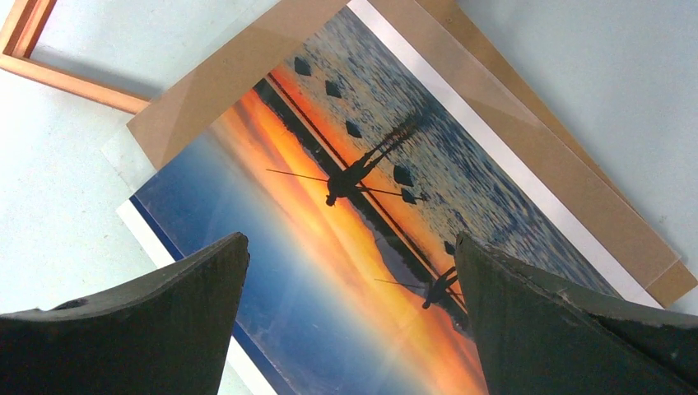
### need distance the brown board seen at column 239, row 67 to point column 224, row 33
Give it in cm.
6.7 cm

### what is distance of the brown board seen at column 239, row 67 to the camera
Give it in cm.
32.2 cm

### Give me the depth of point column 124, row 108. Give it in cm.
35.0 cm

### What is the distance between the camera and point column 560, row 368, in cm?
7.5 cm

